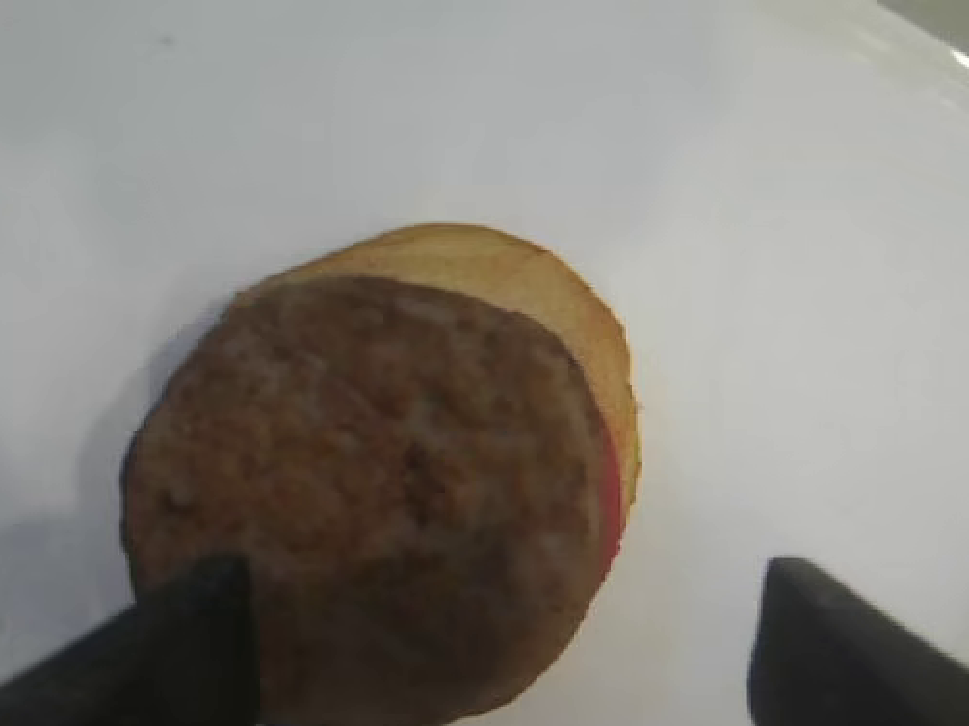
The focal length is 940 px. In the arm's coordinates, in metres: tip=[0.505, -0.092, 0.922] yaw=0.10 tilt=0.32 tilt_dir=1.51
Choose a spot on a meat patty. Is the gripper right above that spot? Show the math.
Meat patty: pixel (372, 501)
Spot straight below the gripper: (492, 552)
Gap right in the picture ≈ -0.022 m
Gap up in the picture ≈ 0.009 m
Picture right, in the arm's axes = (cos(yaw), sin(yaw)) = (cos(0.10), sin(0.10)) = (0.995, 0.100)
Picture up, in the arm's axes = (-sin(yaw), cos(yaw)) = (-0.100, 0.995)
Move = gap right · picture right + gap up · picture up = -0.022 · (0.995, 0.100) + 0.009 · (-0.100, 0.995) = (-0.023, 0.007) m
Goal = tip + move = (0.505, -0.092) + (-0.023, 0.007) = (0.482, -0.085) m
Length of the move = √((-0.023)² + 0.007²) = 0.024 m
Lined up (within 0.02 m)? 0.024 ≥ 0.02, so no
